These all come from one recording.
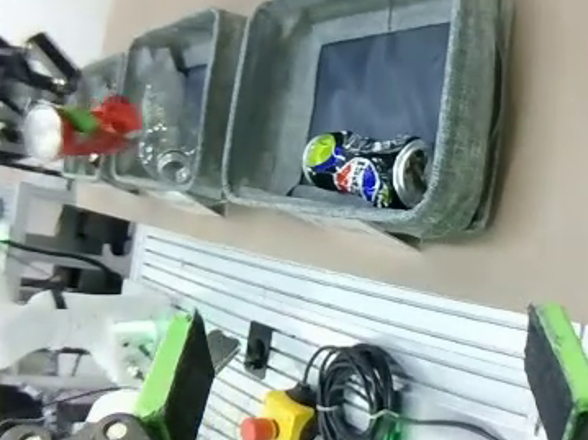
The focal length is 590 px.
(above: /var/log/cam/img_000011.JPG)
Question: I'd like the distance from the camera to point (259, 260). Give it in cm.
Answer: 94.8 cm

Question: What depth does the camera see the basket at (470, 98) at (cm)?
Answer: 42.5 cm

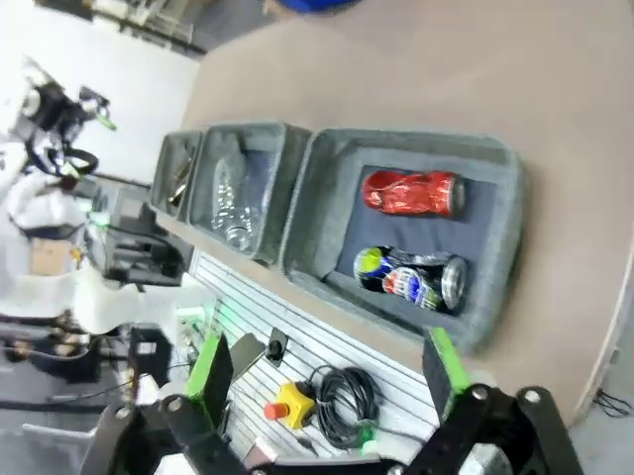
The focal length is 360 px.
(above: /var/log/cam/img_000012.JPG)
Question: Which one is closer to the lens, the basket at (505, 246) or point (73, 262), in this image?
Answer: the basket at (505, 246)

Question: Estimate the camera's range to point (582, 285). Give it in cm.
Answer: 30.0 cm

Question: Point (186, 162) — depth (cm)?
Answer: 97.1 cm

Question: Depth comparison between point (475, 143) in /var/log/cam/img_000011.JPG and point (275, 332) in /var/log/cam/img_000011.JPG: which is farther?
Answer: point (275, 332) in /var/log/cam/img_000011.JPG

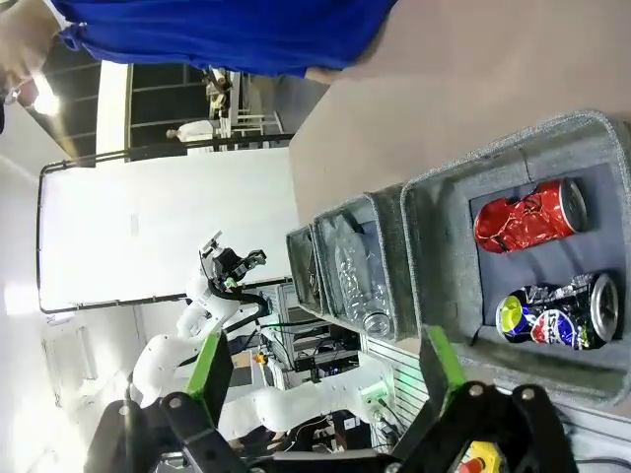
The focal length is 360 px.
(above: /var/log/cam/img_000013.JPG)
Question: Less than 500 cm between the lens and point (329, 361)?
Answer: yes

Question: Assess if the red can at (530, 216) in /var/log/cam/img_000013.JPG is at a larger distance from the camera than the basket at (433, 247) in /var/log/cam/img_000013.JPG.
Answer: no

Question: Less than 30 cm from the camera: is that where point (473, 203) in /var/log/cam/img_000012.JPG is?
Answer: no

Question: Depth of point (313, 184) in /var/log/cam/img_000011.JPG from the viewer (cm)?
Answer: 57.4 cm

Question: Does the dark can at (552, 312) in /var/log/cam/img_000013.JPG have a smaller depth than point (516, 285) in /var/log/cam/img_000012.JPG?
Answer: yes

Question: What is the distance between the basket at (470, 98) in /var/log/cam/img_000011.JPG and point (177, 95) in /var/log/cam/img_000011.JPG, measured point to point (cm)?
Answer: 57.5 cm

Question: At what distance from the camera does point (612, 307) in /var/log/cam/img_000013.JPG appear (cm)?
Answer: 22.7 cm

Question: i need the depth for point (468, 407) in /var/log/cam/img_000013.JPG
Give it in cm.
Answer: 8.6 cm

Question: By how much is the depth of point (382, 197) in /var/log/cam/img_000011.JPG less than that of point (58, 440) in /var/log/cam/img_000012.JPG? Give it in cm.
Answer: 189.4 cm

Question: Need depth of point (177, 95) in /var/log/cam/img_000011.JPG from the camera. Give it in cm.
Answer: 89.6 cm

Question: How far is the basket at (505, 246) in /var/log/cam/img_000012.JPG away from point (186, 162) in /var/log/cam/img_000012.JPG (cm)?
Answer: 89.9 cm

